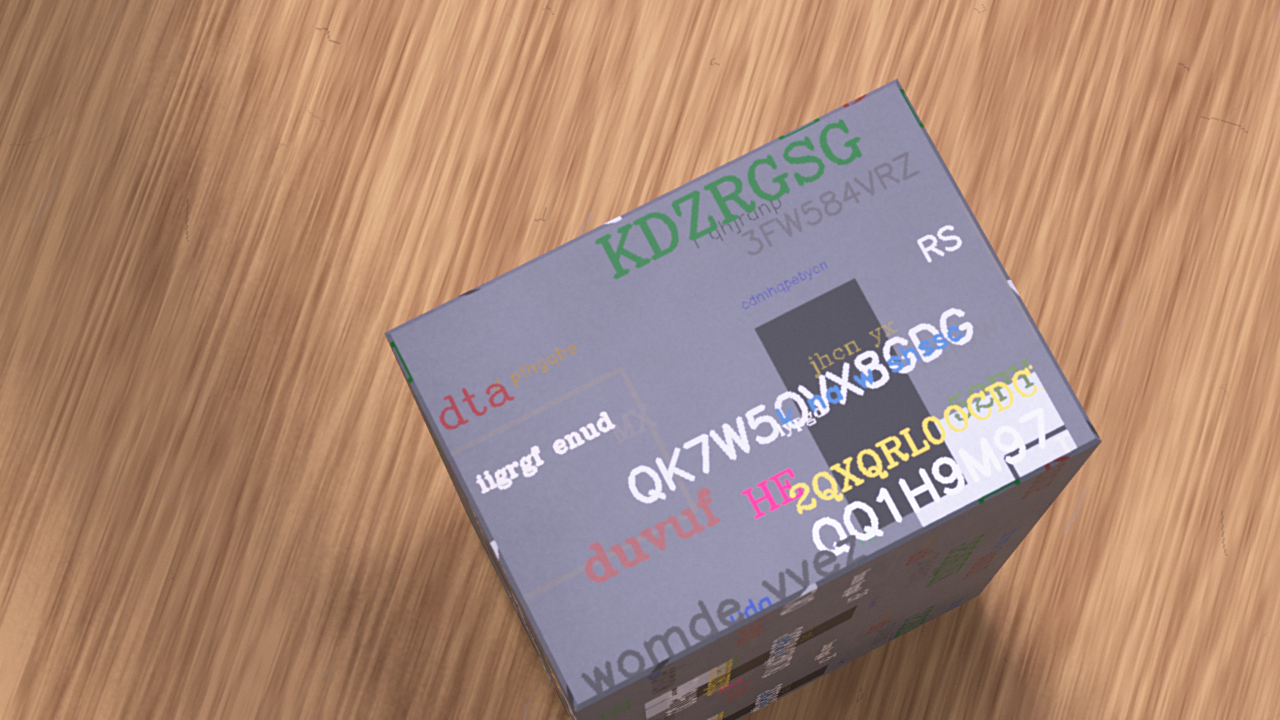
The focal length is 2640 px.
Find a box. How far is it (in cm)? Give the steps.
Pixel: (750, 422)
Opposite edges: (491, 561), (1019, 297)
Size in pixels = √((1019 - 491)² + (561 - 297)²) = 590 px
Actual size ≈ 9.1 cm
Depth = focal length × actual size / size in pixels = 2640 × 9.1 / 590 = 40.7 cm
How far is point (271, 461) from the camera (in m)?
0.580
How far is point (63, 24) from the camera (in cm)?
60.4
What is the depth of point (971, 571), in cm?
50.6
